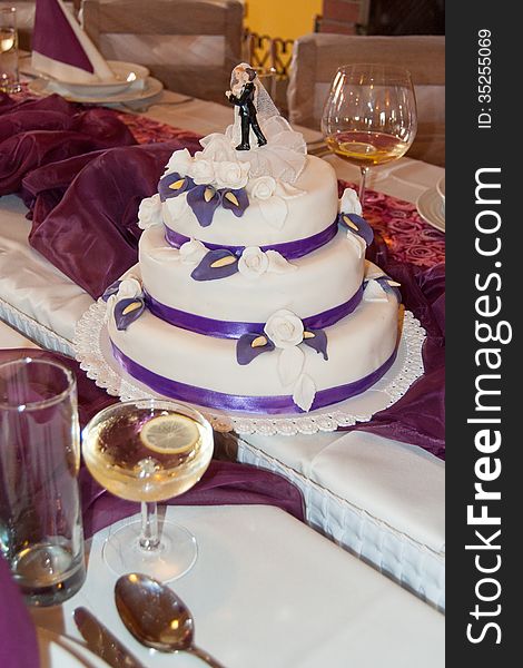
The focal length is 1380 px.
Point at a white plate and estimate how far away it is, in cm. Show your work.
Position in the image: (102, 99)
Edges: (28, 88), (160, 91)
Apparent span = √((160 - 28)² + (91 - 88)²) = 132 px
Physical span ≈ 24.6 cm
Depth = focal length · physical span / apparent span = 1380 · 24.6 / 132 = 257.2 cm
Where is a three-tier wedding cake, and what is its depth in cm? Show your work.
Position in the image: (255, 275)
Edges: (235, 71), (272, 412)
Apparent span = √((272 - 235)² + (412 - 71)²) = 343 px
Physical span ≈ 35.3 cm
Depth = focal length · physical span / apparent span = 1380 · 35.3 / 343 = 142.0 cm
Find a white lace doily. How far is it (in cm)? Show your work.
Position in the image: (257, 423)
Edges: (80, 363), (404, 393)
Apparent span = √((404 - 80)² + (393 - 363)²) = 325 px
Physical span ≈ 34.9 cm
Depth = focal length · physical span / apparent span = 1380 · 34.9 / 325 = 148.2 cm
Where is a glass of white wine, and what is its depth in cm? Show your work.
Position in the image: (149, 477)
Edges: (145, 401), (154, 577)
Apparent span = √((154 - 145)² + (577 - 401)²) = 176 px
Physical span ≈ 16.2 cm
Depth = focal length · physical span / apparent span = 1380 · 16.2 / 176 = 127.0 cm
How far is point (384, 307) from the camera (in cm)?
149.6
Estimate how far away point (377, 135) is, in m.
1.741
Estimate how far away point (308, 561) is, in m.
1.280
